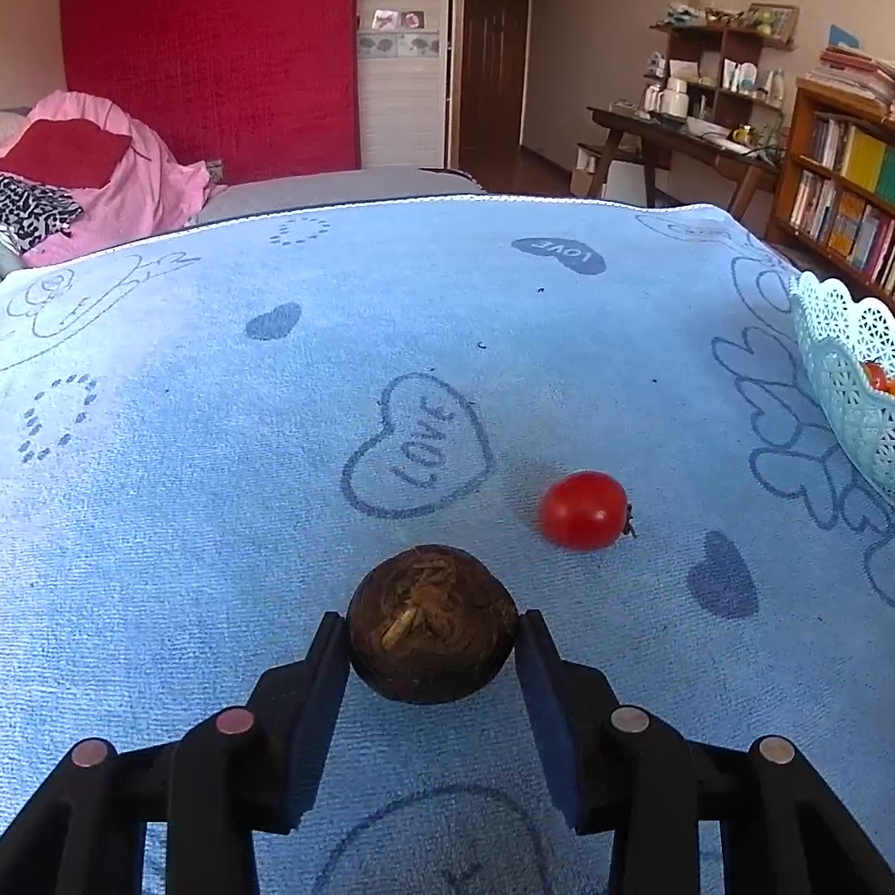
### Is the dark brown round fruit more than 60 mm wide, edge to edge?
No.

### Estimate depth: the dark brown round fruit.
107 mm.

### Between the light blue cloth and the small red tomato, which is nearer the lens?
The small red tomato.

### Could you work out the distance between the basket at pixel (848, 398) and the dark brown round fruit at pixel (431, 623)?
198 mm.

